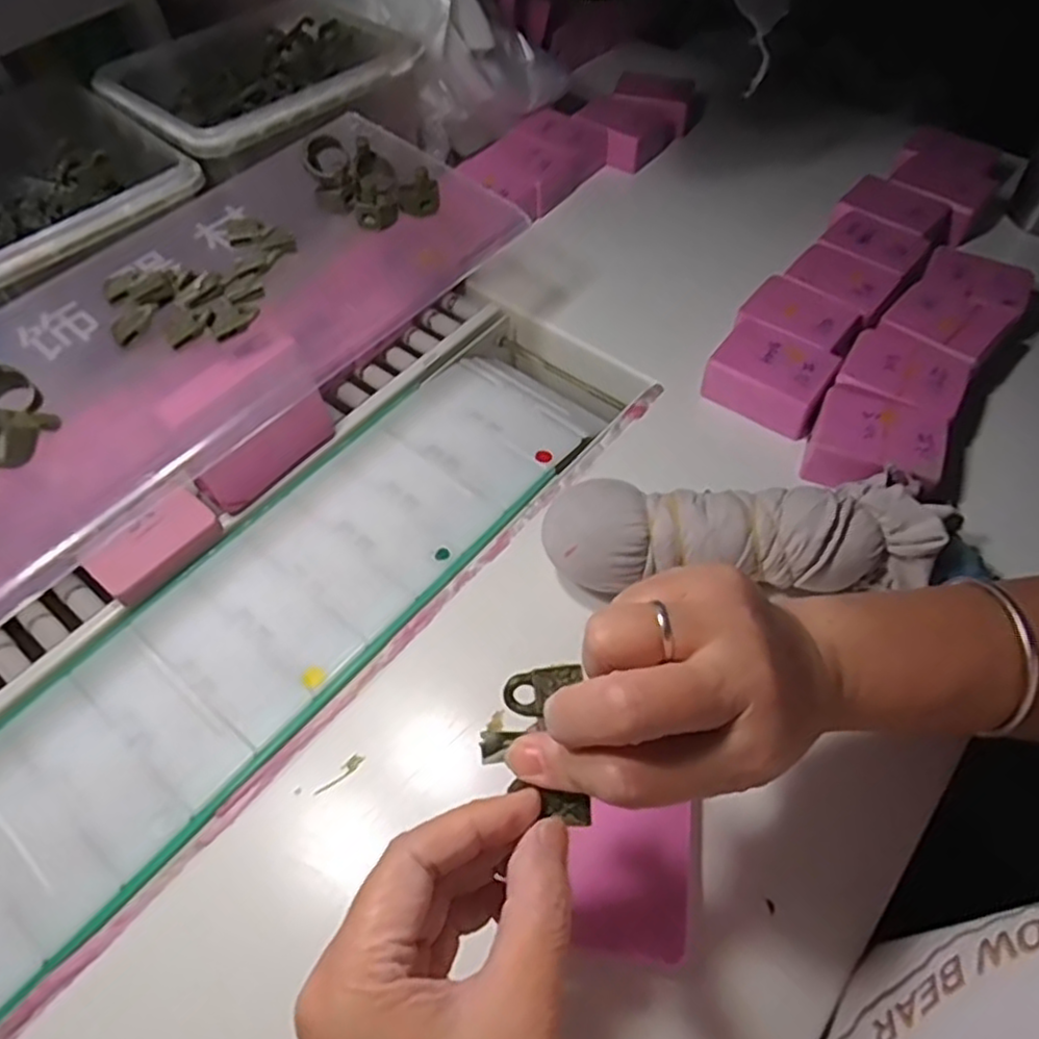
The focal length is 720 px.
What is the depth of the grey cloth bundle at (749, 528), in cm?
39.4
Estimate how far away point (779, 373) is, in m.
0.462
